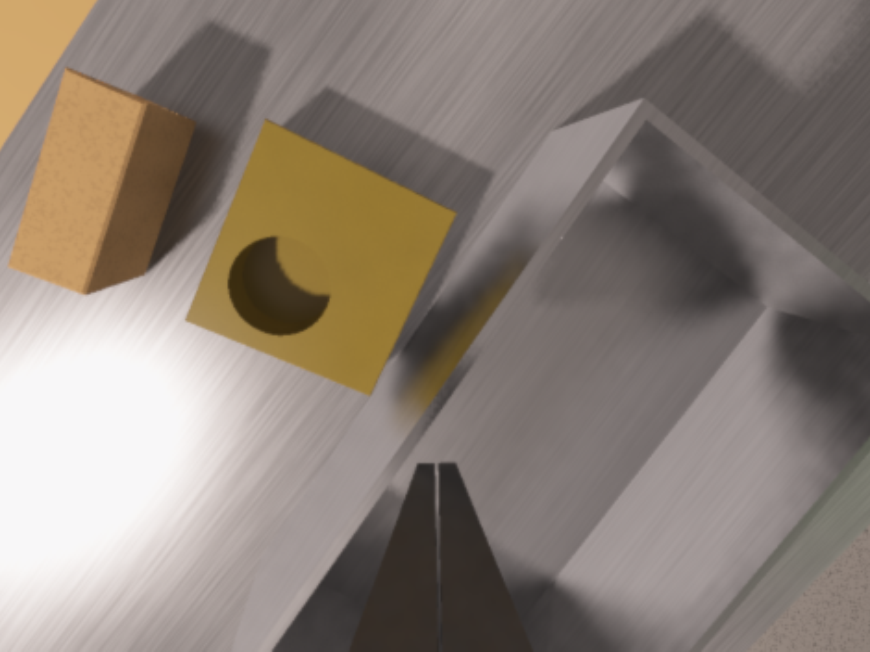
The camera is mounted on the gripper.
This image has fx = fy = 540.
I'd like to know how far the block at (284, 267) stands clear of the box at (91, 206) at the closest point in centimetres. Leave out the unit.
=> 2
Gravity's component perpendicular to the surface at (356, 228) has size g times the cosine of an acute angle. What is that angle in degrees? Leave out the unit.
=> 0
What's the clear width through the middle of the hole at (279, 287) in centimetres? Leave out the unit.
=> 3
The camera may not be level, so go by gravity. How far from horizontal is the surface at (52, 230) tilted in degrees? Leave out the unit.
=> 0
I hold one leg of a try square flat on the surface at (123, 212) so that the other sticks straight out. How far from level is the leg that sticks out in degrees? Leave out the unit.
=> 0
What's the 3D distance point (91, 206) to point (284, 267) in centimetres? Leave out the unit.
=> 6
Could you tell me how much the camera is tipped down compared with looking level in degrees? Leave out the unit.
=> 75
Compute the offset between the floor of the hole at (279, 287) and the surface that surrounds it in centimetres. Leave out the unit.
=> 2
